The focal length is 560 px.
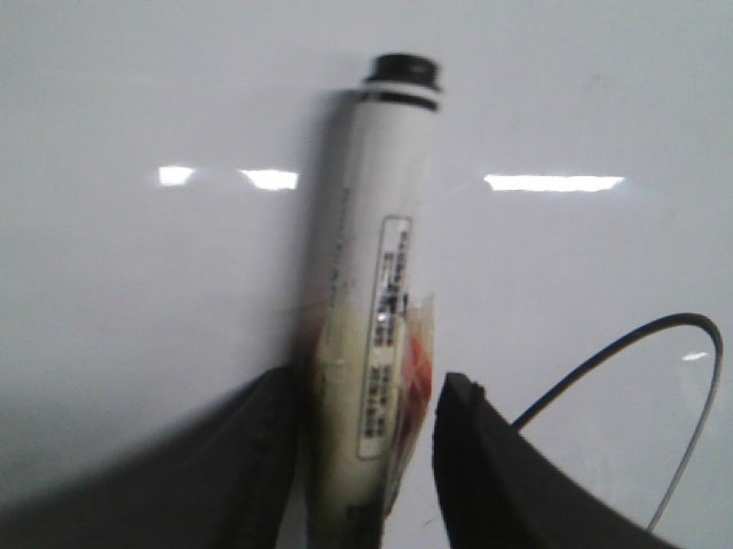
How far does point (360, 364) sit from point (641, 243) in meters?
0.081

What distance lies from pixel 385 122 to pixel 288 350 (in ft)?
0.155

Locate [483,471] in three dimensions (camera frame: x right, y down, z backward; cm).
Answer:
(1.8, 3.4, -8.8)

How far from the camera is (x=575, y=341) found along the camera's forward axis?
13.7 cm

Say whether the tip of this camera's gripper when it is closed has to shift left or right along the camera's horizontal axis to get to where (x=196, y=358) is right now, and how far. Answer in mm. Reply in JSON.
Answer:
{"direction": "left", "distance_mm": 30}

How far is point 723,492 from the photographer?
0.588 feet

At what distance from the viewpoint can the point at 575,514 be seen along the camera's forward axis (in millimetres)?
72

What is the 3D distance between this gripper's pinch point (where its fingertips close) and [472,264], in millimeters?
38

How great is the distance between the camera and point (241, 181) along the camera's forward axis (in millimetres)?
98

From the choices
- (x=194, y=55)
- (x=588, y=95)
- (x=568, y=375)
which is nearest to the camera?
(x=194, y=55)

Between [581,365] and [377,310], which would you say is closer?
[377,310]

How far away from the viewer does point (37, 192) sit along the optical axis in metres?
0.086

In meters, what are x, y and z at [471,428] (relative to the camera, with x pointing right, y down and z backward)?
(0.017, 0.029, -0.095)

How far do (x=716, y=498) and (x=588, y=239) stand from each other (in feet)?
0.363

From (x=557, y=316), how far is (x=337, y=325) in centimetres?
6.2

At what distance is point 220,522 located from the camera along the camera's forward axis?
73 mm

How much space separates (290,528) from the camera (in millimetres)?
115

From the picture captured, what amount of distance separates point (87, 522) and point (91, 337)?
0.038 meters

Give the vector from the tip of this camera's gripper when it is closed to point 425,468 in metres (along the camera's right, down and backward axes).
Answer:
(0.014, 0.017, -0.015)

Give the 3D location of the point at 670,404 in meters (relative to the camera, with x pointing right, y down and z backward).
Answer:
(0.084, 0.042, -0.157)

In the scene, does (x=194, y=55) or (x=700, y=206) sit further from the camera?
(x=700, y=206)

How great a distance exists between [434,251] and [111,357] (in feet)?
0.206

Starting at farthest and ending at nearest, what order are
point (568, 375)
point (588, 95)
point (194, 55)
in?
point (568, 375)
point (588, 95)
point (194, 55)

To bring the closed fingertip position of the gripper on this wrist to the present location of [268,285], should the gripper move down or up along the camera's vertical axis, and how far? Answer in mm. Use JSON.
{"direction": "up", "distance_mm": 27}

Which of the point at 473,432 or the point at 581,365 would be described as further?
the point at 581,365

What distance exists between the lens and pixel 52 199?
87 millimetres

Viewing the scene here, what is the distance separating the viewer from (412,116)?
95 millimetres
